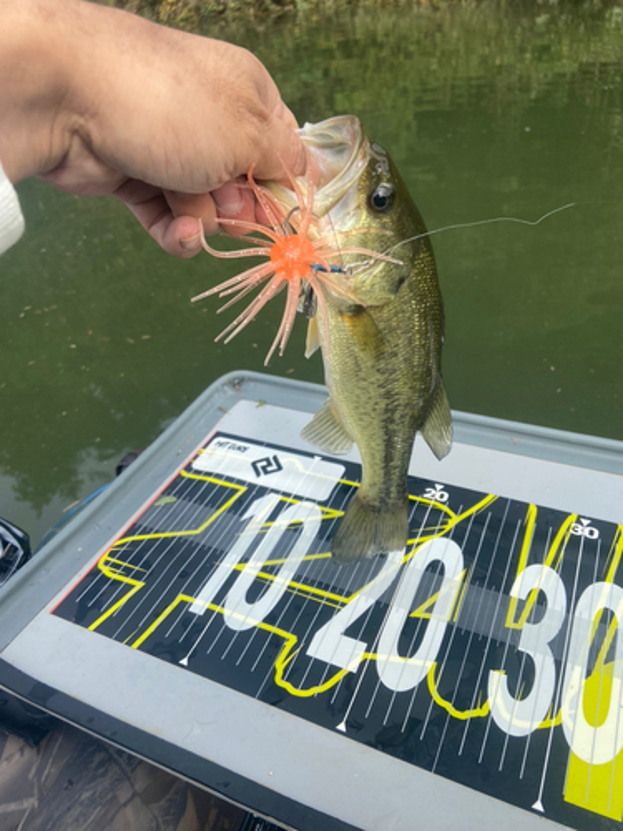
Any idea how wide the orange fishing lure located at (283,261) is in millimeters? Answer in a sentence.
The width of the orange fishing lure located at (283,261) is 93 mm.
